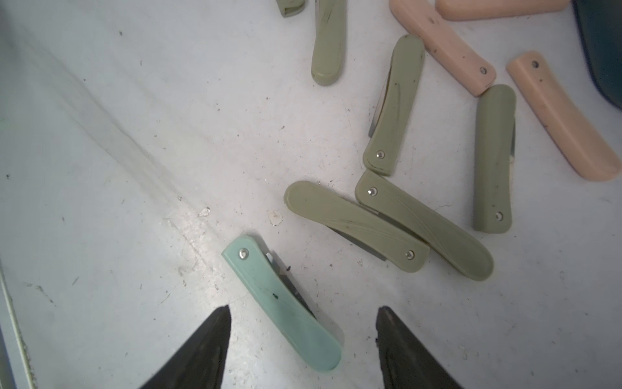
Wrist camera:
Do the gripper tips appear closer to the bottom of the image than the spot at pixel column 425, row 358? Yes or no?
No
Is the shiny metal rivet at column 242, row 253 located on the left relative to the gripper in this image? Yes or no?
Yes
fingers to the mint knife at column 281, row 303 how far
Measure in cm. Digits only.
5.2
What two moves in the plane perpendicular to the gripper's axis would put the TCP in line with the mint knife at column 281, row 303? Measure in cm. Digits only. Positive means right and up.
(-1.5, -3.5)
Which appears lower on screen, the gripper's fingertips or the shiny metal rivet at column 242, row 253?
The gripper's fingertips
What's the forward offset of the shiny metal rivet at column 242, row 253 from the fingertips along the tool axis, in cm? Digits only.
4.8
